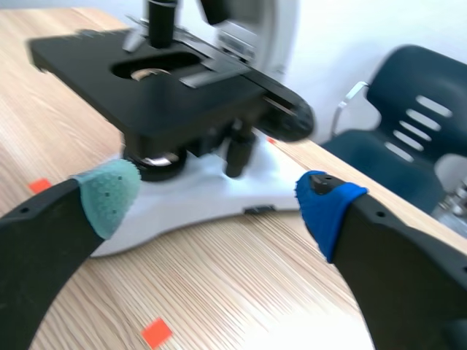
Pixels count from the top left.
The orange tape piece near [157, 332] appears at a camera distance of 0.246 meters.
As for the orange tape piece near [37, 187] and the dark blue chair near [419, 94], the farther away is the dark blue chair.
